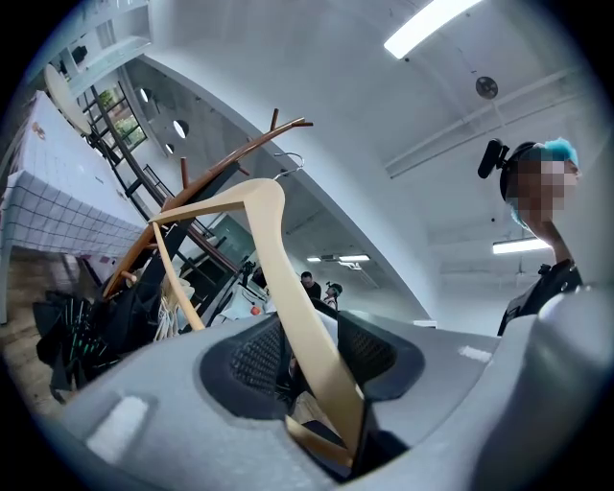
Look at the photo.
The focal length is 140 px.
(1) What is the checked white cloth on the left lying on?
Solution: On a table.
(2) Find the depth of the spot at (225, 165). Answer in m. No need to be exact. Leave out the unit.
Solution: 0.4
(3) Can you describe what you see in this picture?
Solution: A gripper holds a light wooden clothes hanger in a white-walled room, with a brown wooden coat stand and a cloth-covered table on the left, a person with blue hair and a headset on the right, and more people in the background.
(4) What depth would a depth sensor at the camera report for the surface at (413, 260) (m)? No need to be exact. Leave out the unit.
Solution: 2.1
(5) Depth to the surface at (421, 193), please. Answer in m. No need to be exact. Leave out the unit.
Solution: 1.9
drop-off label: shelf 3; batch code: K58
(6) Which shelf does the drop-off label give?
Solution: Shelf 3.
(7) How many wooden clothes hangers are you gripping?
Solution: You are gripping one wooden hanger.
